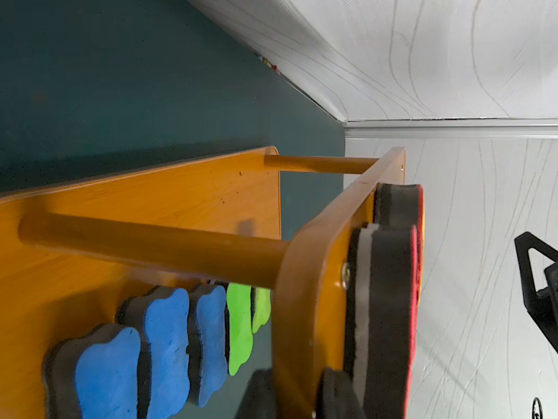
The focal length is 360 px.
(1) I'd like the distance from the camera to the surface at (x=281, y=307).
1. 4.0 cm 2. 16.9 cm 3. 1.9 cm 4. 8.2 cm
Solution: 4
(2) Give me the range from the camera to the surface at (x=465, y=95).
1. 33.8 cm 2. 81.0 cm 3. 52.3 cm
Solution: 3
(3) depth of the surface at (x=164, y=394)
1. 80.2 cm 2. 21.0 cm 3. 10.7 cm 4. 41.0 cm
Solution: 2
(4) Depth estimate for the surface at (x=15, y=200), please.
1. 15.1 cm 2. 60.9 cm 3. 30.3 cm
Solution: 1
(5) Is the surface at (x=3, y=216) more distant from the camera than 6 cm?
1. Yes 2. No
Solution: 1
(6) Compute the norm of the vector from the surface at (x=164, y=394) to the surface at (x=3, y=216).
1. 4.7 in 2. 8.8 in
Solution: 1
